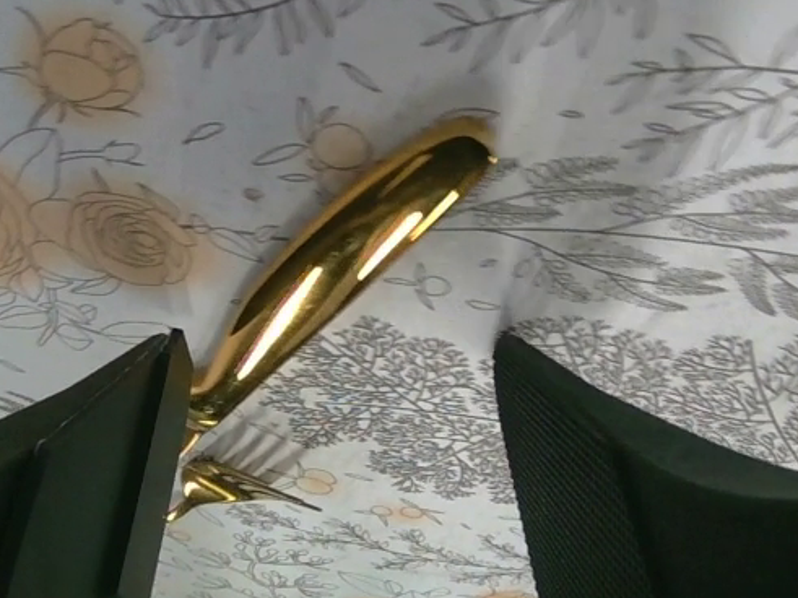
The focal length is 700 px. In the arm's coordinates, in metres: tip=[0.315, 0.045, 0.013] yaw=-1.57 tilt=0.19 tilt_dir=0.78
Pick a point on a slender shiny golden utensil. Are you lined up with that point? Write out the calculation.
Slender shiny golden utensil: at (371, 225)
Where the gripper would land: (340, 325)
Gap right in the picture ≈ 0.006 m
Gap up in the picture ≈ 0.034 m
Picture right, in the arm's axes = (cos(yaw), sin(yaw)) = (cos(-1.57), sin(-1.57)) = (0.001, -1.000)
Picture up, in the arm's axes = (-sin(yaw), cos(yaw)) = (1.000, 0.001)
Move = gap right × picture right + gap up × picture up = 0.006 × (0.001, -1.000) + 0.034 × (1.000, 0.001) = (0.034, -0.006) m
Goal = tip + move = (0.315, 0.045) + (0.034, -0.006) = (0.349, 0.039) m
Distance to move = √(0.034² + (-0.006)²) = 0.035 m
Lined up (within 0.02 m)? 0.035 ≥ 0.02, so no
